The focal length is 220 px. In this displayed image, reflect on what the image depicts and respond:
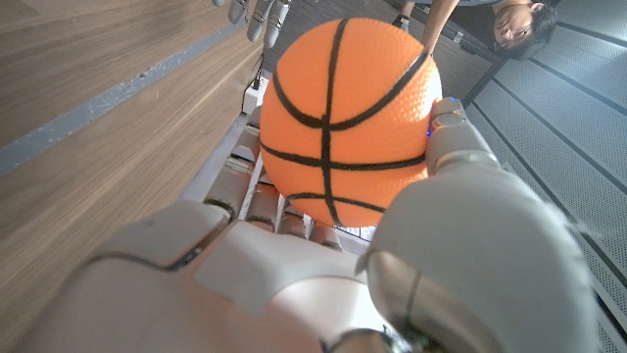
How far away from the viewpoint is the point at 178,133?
38.9 cm

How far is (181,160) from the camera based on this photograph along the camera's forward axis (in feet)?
1.414

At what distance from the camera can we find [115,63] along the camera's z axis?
22.3 centimetres

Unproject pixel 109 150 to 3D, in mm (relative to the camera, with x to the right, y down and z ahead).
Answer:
(-241, -36, 251)

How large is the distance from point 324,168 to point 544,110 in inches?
70.08

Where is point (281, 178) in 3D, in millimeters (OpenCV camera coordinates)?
(-19, -3, 116)

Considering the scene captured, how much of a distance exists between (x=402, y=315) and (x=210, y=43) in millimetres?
485

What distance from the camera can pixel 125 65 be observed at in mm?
237

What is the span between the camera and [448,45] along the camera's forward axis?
5.662 ft

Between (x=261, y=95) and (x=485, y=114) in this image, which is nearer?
(x=261, y=95)

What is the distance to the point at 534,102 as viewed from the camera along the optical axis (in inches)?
52.04

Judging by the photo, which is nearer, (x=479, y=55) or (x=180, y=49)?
(x=180, y=49)

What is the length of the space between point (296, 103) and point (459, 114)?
0.069m

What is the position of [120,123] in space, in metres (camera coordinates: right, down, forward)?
(-0.229, -0.066, 0.254)

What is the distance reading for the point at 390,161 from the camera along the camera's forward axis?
0.311 feet

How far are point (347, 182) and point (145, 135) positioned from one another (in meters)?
0.330

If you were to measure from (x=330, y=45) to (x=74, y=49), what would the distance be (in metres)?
0.233

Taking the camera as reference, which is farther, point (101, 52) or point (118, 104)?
point (118, 104)

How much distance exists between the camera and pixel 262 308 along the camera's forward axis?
2.07 inches

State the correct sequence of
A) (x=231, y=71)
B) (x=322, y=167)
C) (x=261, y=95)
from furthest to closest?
(x=261, y=95) > (x=231, y=71) > (x=322, y=167)

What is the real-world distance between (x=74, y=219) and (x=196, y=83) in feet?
0.853

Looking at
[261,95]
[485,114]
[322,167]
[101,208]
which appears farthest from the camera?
[485,114]

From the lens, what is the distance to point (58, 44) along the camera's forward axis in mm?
170
